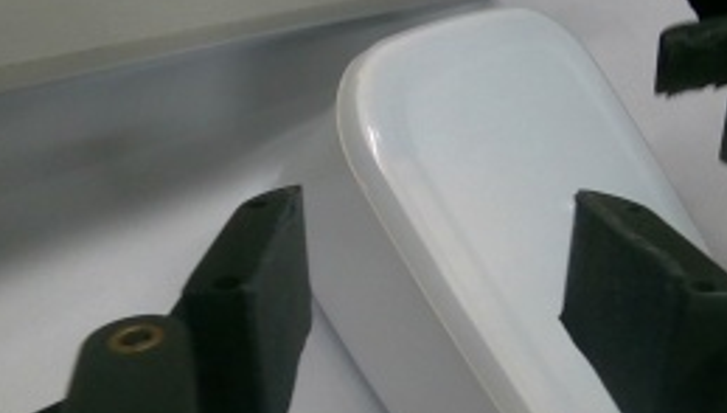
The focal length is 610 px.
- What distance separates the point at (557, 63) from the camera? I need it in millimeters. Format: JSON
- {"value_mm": 197}
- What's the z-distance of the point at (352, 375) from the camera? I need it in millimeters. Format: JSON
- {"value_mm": 186}
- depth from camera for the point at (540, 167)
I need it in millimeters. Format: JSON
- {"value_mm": 171}
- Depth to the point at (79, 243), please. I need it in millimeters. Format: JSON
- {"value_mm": 161}
